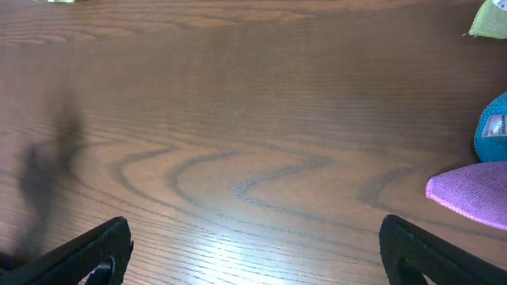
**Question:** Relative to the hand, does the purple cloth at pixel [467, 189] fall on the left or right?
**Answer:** right

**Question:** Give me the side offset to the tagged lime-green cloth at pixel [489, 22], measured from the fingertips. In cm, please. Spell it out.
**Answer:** right by twenty-two centimetres

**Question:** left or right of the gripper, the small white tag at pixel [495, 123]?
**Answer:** right

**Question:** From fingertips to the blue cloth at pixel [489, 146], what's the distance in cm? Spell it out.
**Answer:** twenty-five centimetres

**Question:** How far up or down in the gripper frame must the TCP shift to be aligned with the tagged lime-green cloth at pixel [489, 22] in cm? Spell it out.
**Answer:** up by seven centimetres

